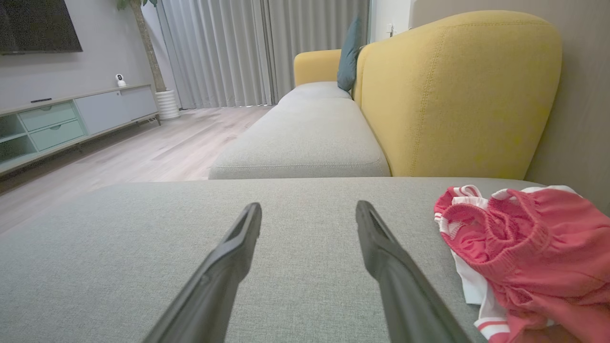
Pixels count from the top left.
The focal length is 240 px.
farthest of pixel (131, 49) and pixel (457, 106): pixel (131, 49)
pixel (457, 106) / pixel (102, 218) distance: 0.743 m
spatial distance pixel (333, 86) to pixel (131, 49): 2.631 m
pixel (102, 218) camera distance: 0.418 m
